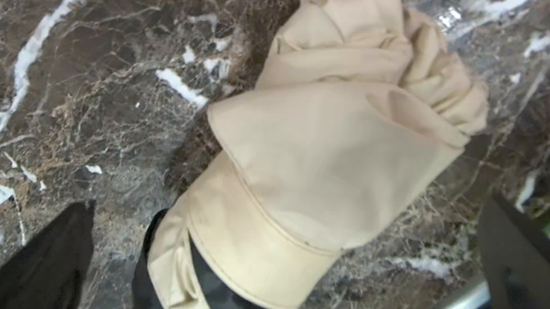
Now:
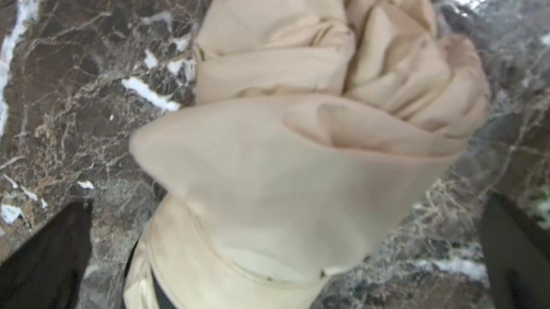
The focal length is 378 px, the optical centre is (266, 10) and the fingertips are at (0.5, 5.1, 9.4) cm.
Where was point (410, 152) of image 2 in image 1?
[440, 139]
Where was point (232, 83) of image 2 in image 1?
[313, 71]
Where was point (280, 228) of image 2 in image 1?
[334, 193]
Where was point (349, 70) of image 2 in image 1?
[405, 71]
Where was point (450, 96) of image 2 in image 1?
[470, 101]
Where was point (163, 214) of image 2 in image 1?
[204, 188]
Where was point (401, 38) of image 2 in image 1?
[442, 53]
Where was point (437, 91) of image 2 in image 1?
[460, 95]
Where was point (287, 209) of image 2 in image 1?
[346, 176]
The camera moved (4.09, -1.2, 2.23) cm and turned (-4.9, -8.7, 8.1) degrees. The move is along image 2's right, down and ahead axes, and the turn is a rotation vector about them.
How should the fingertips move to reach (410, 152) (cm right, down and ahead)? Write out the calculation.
In image 1: (440, 139)
Lens distortion: small
With the camera's turn undone = (440, 139) rotated by (4.9, 8.7, -8.1) degrees = (526, 82)
Parallax in x = 526 - 410 = 116 px
Pixels from centre = 526 - 266 = 260 px
Depth = (focal length * move right - pixels from centre * move ahead) / parallax = (378 * 4.09 - 260 * 2.23) / 116 = (1546.02 - 579.8) / 116 = 966.22 / 116 = 8.3 cm
Right of the camera ~ 3.2 cm
Down from the camera ~ 2.9 cm
Offset = (right, down, depth) - fingertips = (3.2, 2.9, 8.3) - (0.5, 5.1, 9.4) = (2.7, -2.2, -1.1) cm
Between the fingers? no
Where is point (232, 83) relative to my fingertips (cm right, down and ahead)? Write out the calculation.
In image 1: (313, 71)
Lens distortion: small
With the camera's turn undone = (313, 71) rotated by (4.9, 8.7, -8.1) degrees = (378, 28)
Parallax in x = 378 - 232 = 146 px
Pixels from centre = 378 - 266 = 112 px
Depth = (focal length * move right - pixels from centre * move ahead) / parallax = (378 * 4.09 - 112 * 2.23) / 146 = (1546.02 - 249.76) / 146 = 1296.26 / 146 = 8.9 cm
Right of the camera = (x - centre x) * depth / focal length = (232 - 266) * 8.9 / 378 = -0.8 cm
Down from the camera = (y - centre y) * depth / focal length = (83 - 10) * 8.9 / 378 = 1.7 cm
Offset = (right, down, depth) - fingertips = (-0.8, 1.7, 8.9) - (0.5, 5.1, 9.4) = (-1.3, -3.4, -0.5) cm
Between the fingers? no
